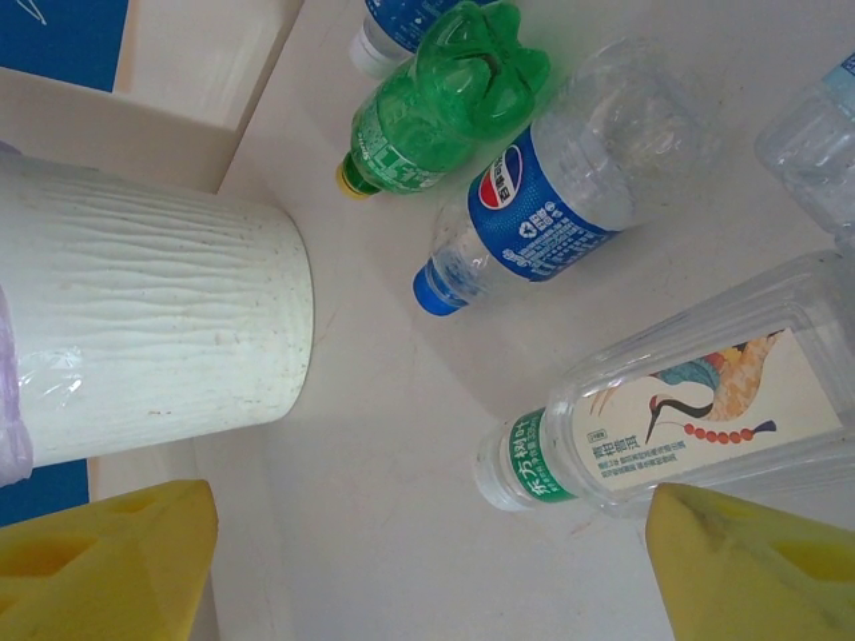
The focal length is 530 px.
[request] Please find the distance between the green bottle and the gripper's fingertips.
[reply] 194 millimetres
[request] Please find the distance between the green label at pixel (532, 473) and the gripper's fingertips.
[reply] 126 millimetres
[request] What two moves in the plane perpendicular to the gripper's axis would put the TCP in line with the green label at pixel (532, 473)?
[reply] right 41 millimetres, down 77 millimetres
